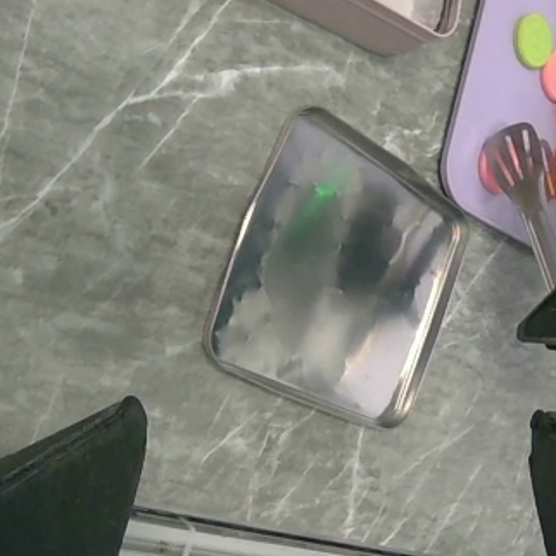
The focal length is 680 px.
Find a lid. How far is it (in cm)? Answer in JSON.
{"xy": [327, 311], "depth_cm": 48.2}
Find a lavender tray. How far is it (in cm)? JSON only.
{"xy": [499, 94], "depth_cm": 56.6}
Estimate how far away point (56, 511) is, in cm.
10.7
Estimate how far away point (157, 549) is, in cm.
42.2
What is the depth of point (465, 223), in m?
0.56
